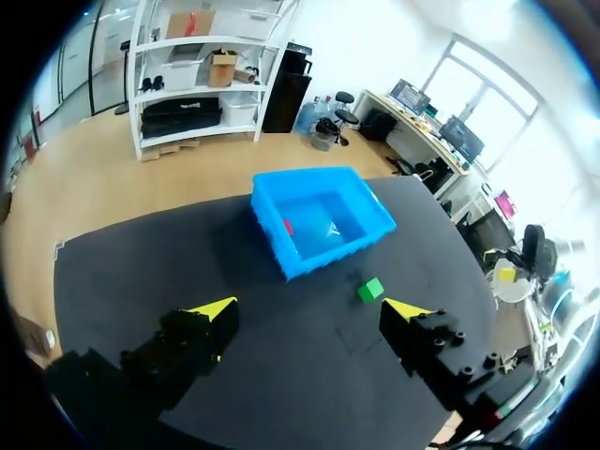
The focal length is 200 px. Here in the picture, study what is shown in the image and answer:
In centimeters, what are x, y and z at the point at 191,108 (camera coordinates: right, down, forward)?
(-95.0, -98.3, 116.9)

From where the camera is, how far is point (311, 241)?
0.350 metres

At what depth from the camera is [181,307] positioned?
213mm

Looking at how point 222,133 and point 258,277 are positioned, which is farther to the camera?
point 222,133

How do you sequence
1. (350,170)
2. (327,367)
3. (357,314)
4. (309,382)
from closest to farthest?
(309,382) → (327,367) → (357,314) → (350,170)

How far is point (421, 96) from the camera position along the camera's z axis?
1.974 m

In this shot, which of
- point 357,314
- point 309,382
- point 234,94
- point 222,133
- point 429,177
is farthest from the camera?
point 429,177

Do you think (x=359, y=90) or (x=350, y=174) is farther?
(x=359, y=90)

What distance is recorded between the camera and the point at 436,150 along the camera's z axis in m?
1.803

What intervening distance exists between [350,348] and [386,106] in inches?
103.31

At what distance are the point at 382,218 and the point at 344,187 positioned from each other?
0.381 ft

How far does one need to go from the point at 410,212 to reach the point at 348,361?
0.464m

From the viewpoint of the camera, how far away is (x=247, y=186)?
1.343 metres

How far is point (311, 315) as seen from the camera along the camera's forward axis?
275 mm

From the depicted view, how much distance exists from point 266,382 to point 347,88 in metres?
2.673

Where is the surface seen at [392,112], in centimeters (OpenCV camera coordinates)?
(103.5, -145.6, 197.7)

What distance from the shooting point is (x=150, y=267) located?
0.718ft

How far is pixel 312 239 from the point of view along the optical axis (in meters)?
0.354

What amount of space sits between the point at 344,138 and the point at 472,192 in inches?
82.00

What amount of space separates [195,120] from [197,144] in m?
0.221

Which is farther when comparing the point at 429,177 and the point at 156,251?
the point at 429,177

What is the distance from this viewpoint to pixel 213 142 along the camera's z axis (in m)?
1.470

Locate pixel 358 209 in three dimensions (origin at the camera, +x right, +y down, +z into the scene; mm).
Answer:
(108, -43, 419)
